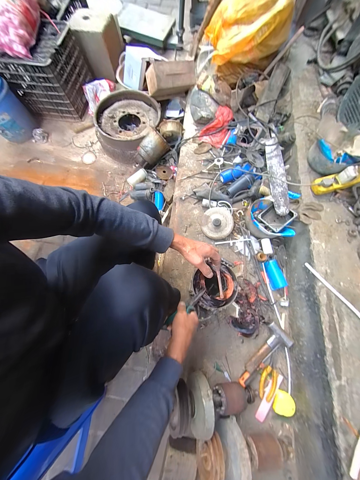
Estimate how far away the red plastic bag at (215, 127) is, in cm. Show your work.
Opposite edges: (229, 107), (206, 143)
Actual size: about 22.6 cm
Apparent size = sqrt((229 - 206)^2 + (143 - 107)^2) = 43 px
Focal length: about 160 px
Distance = focal length * actual size / apparent size = 160 * 22.6 / 43 = 84.1 cm
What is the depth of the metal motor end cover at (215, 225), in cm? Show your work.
Opposite edges: (217, 206), (217, 240)
Actual size: about 15.3 cm
Apparent size = 240 - 206 = 34 px
Distance = focal length * actual size / apparent size = 160 * 15.3 / 34 = 72.0 cm
